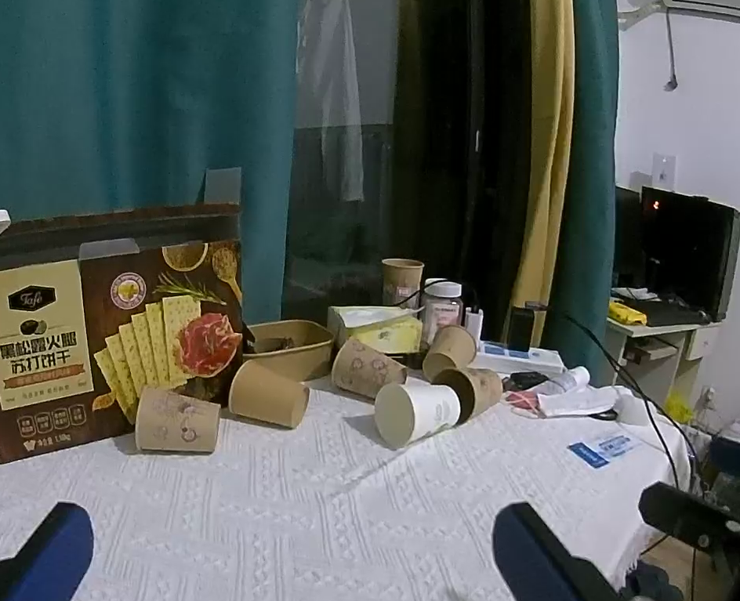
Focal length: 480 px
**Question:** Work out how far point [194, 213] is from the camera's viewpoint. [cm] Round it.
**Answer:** Roughly 52 centimeters.

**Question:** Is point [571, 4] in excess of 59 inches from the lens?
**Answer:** No.

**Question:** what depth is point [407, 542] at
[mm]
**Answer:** Roughly 385 millimeters.

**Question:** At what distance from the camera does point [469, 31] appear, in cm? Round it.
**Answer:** Roughly 124 centimeters.

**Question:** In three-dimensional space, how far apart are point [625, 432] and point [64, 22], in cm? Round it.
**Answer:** Roughly 91 centimeters.

